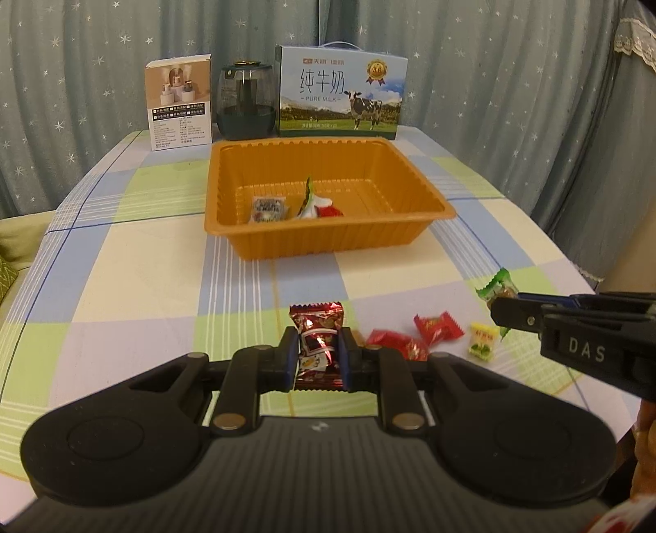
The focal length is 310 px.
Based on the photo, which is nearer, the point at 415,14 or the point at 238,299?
the point at 238,299

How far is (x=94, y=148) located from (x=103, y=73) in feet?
0.791

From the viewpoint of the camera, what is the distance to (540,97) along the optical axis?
0.829 m

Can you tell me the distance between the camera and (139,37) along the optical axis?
53.1 cm

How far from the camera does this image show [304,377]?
135 mm

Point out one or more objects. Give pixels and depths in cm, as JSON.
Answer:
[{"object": "milk carton box", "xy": [342, 103], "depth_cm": 59.4}, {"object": "dark jar", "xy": [245, 103], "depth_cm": 54.1}, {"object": "small white box", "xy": [179, 108], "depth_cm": 51.3}, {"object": "dark red foil candy", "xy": [317, 328], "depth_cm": 15.4}, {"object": "yellow candy", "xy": [483, 341], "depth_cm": 25.7}, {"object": "orange tray", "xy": [389, 233], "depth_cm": 34.3}]

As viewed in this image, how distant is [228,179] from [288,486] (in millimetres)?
415

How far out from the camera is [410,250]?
14.62 inches

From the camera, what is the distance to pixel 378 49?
0.692 meters

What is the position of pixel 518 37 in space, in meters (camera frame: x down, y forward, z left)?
(-0.795, 0.694, -0.715)

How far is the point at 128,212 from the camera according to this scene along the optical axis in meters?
0.383

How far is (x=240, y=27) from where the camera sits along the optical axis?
63.9 centimetres

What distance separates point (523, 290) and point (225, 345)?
0.355 metres

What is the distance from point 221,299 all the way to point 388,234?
0.646ft

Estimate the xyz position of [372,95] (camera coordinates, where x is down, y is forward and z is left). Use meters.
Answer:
(-0.359, 0.592, -0.118)

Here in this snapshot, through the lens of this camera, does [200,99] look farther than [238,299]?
Yes

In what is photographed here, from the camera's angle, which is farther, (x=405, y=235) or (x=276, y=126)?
(x=276, y=126)

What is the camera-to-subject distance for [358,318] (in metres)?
0.287
